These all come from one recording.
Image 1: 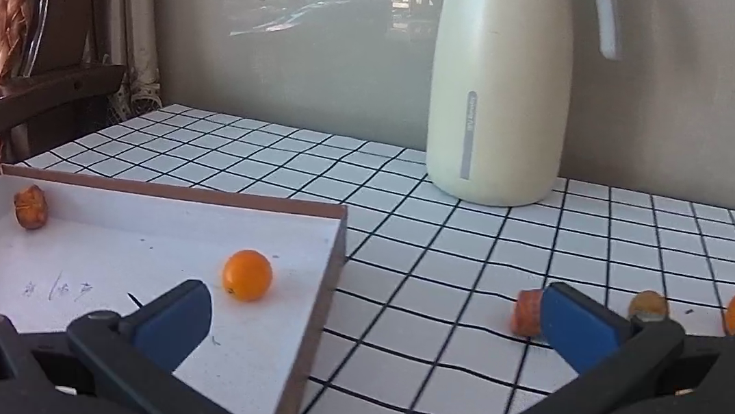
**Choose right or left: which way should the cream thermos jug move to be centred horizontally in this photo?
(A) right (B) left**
(B)

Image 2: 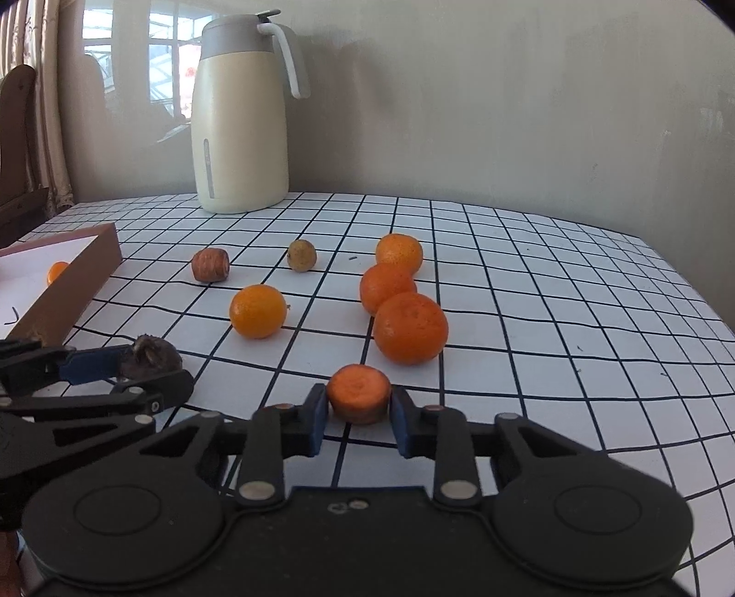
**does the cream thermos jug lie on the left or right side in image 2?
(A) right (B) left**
(B)

